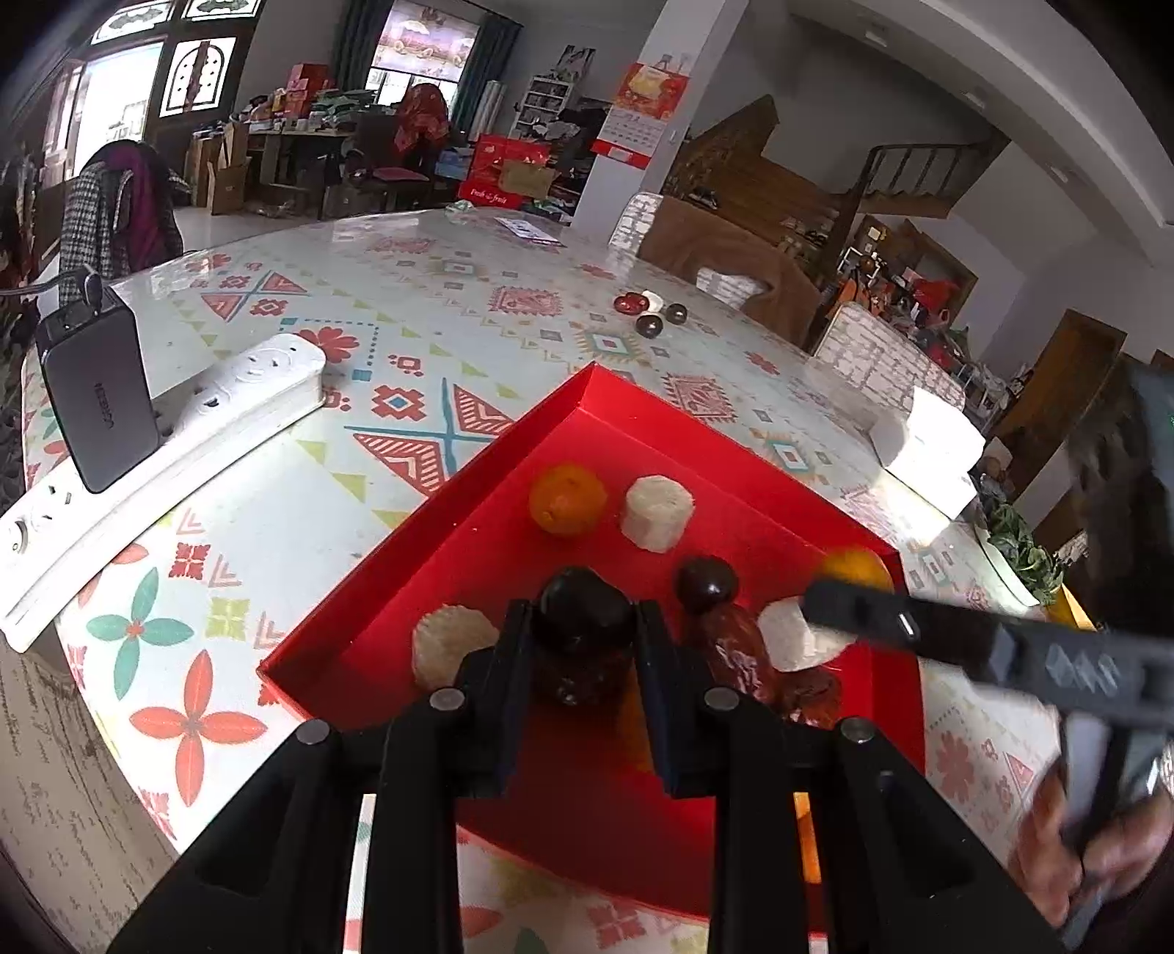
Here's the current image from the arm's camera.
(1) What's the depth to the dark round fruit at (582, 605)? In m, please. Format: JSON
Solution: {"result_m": 0.113}
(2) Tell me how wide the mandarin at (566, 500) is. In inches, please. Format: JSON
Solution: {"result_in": 1.2}
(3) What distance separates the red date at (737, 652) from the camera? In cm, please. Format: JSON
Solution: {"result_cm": 15.6}
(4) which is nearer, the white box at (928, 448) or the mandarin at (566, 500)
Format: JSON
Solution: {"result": "mandarin"}
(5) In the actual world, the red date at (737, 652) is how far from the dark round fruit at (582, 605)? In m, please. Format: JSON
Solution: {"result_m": 0.079}
